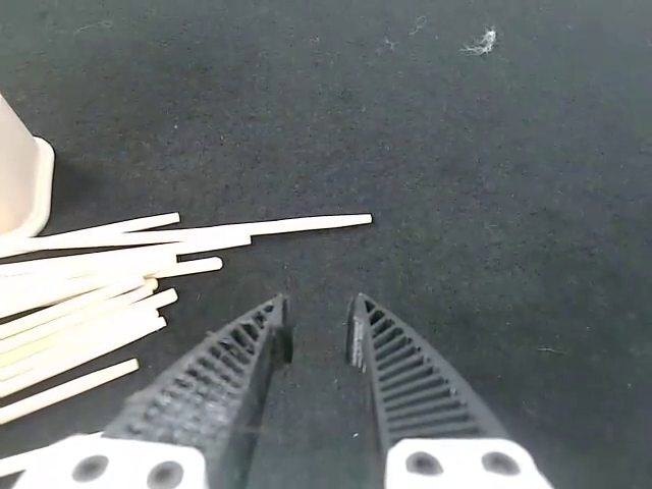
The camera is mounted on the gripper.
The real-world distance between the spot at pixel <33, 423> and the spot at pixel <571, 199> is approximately 24.4cm.
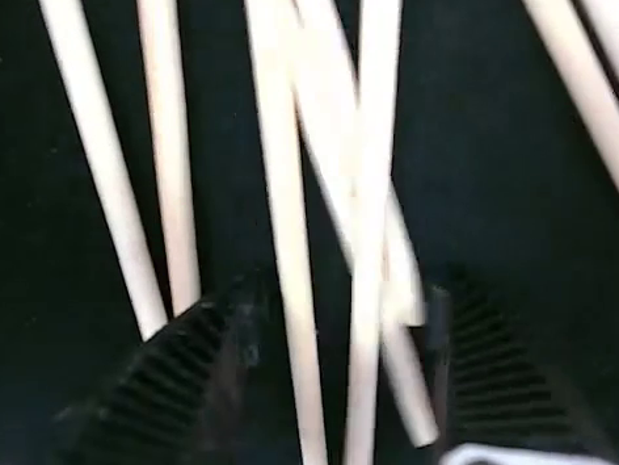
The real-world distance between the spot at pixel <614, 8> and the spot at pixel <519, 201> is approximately 3.6cm.
